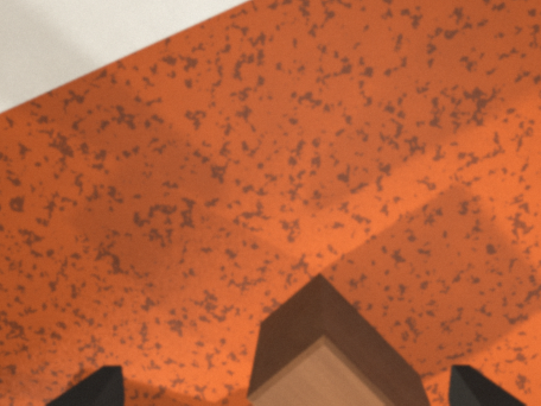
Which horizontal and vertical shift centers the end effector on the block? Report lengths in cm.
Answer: right 1.0, up 0.5
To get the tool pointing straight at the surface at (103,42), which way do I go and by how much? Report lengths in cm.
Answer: left 5.7, up 8.6
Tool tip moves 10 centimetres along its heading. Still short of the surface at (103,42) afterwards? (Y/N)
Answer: N.
